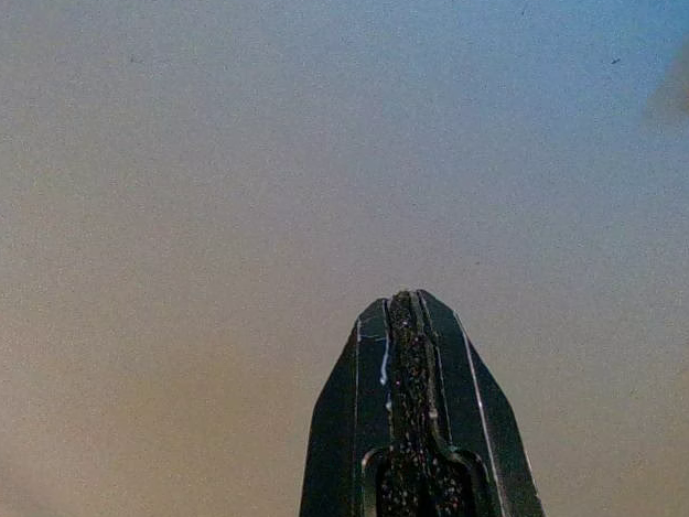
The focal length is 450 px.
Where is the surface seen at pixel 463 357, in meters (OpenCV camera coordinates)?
(0.021, 0.018, 0.080)

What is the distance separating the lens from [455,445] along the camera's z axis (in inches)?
2.56

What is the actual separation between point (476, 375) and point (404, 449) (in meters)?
0.020

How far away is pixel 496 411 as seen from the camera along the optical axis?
0.073 m

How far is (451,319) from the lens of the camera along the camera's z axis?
0.291 feet

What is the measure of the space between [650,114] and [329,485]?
20.4 centimetres

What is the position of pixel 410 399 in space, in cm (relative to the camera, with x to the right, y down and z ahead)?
(1.1, 2.3, 7.3)

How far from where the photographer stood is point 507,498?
0.061 metres

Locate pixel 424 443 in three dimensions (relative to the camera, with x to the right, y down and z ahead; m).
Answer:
(0.012, 0.028, 0.067)

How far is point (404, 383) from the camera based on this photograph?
0.248 feet

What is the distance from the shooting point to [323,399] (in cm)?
7.9

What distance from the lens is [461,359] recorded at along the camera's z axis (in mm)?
80

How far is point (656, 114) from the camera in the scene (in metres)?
0.187

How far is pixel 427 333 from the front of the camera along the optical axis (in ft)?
0.275
